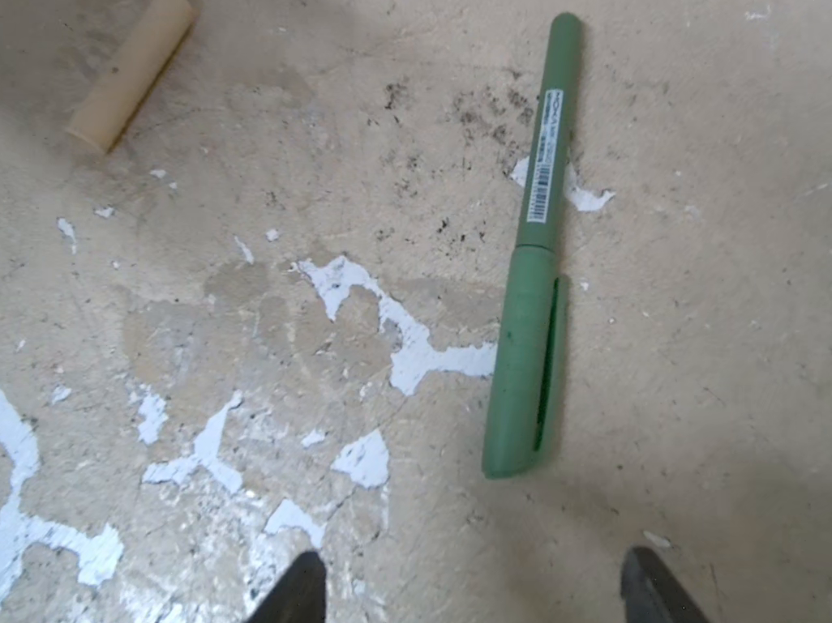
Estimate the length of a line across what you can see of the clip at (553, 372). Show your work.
Actual size ≈ 4.6 cm
Endpoints: (544, 451), (566, 277)
Apparent size = √((566 − 544)² + (451 − 277)²) = 175 px
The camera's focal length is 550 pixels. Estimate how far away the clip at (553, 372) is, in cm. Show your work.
Depth = focal length × actual size / apparent size = 550 × 4.6 / 175 = 14.5 cm
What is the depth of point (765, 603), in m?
0.134
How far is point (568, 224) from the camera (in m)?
0.167
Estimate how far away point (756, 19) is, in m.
0.186
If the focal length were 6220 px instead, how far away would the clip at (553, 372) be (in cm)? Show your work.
Depth = focal length × actual size / apparent size = 6220 × 4.6 / 175 = 163.5 cm
